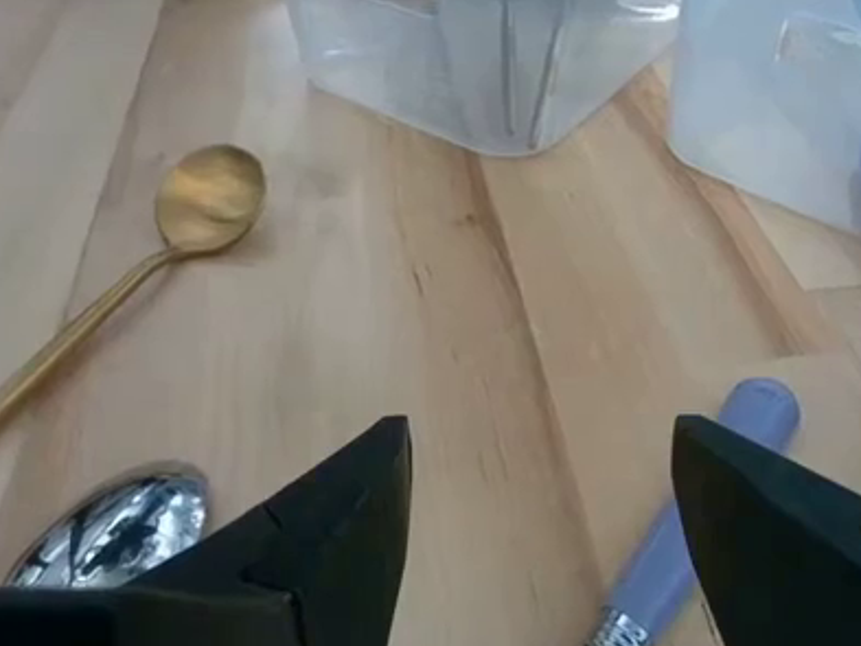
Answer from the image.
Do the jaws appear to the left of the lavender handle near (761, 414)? Yes.
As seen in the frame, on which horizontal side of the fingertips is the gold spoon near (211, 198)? left
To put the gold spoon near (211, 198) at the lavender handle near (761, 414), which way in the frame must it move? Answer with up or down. down
